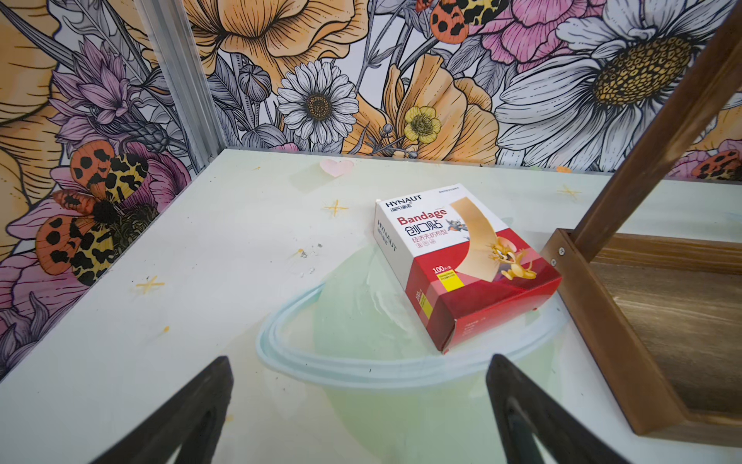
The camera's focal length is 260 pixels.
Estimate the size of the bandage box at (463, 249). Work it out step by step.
True size ≈ 13.3 cm
Edges: (430, 190), (504, 322)
Apparent size = sqrt((504 - 430)^2 + (322 - 190)^2) = 151 px
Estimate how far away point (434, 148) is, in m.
0.437
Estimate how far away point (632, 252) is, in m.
0.255
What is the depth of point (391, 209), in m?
0.253
